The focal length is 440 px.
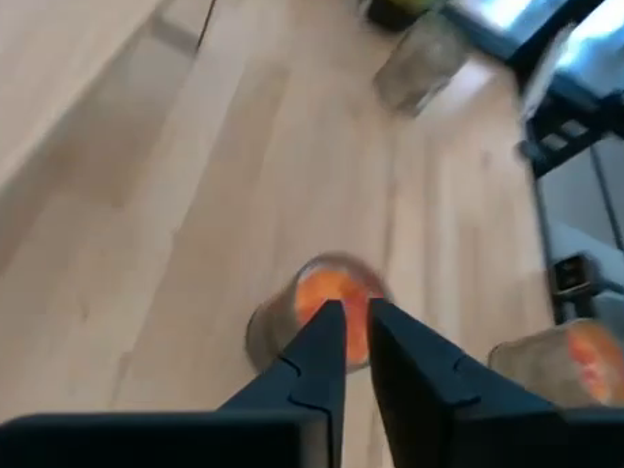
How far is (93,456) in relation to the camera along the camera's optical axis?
0.117 ft

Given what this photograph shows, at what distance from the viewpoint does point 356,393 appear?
350mm

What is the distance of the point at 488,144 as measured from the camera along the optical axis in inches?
24.31

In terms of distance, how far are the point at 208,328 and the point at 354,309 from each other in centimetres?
10.9

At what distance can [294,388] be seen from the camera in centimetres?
6.3

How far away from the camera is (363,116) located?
0.520 meters

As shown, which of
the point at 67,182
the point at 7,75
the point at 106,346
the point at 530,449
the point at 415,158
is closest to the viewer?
the point at 530,449

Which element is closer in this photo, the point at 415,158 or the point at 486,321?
the point at 486,321

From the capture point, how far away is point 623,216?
2.212 meters

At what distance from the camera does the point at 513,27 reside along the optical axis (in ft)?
2.662

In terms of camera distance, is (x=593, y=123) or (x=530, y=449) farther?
(x=593, y=123)

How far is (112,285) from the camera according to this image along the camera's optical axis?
305 mm

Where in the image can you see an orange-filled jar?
(321,294)

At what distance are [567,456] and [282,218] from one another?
14.41 inches

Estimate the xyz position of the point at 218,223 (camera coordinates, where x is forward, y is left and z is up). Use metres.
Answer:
(0.366, 0.078, 0.008)

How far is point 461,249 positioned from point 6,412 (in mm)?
426

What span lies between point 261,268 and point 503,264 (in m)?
0.301

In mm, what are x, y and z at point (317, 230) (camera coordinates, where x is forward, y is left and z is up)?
(410, -5, 3)
